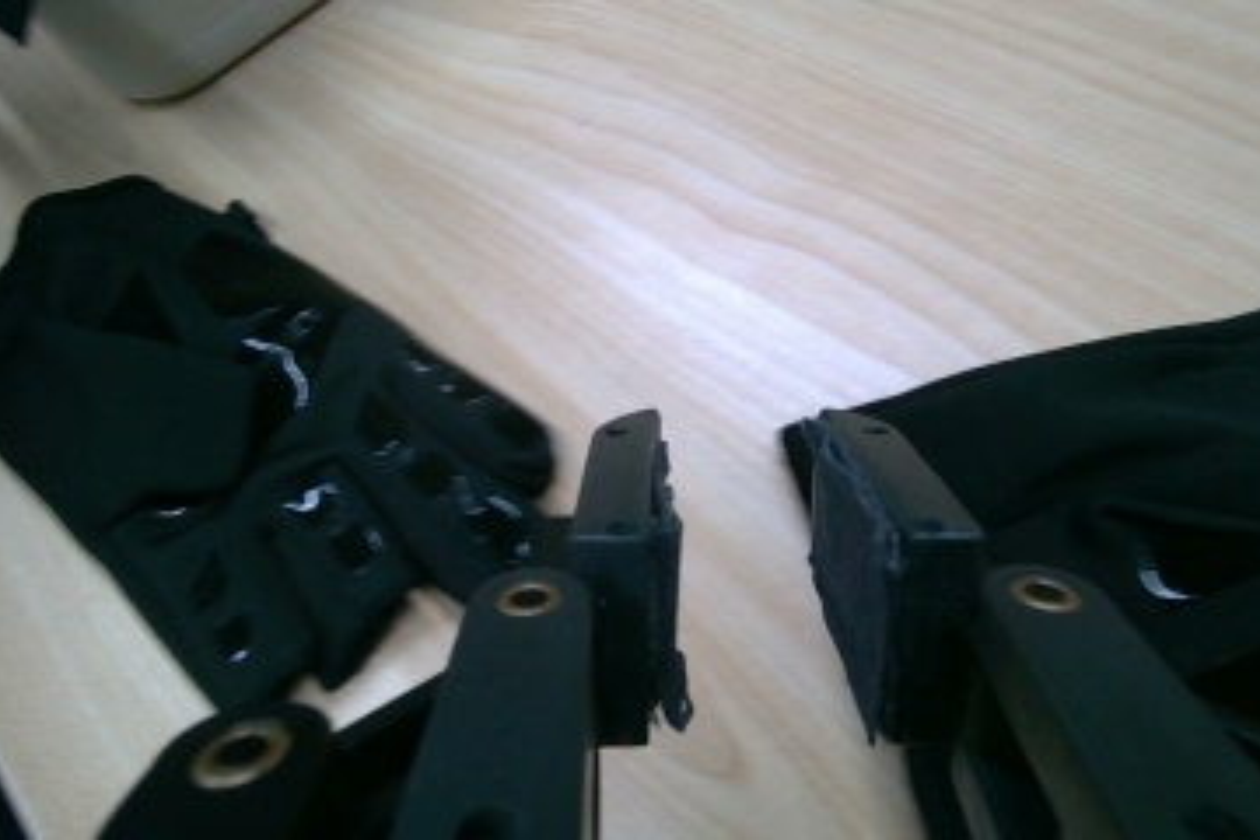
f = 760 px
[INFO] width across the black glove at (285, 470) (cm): 9
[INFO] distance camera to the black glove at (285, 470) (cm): 19
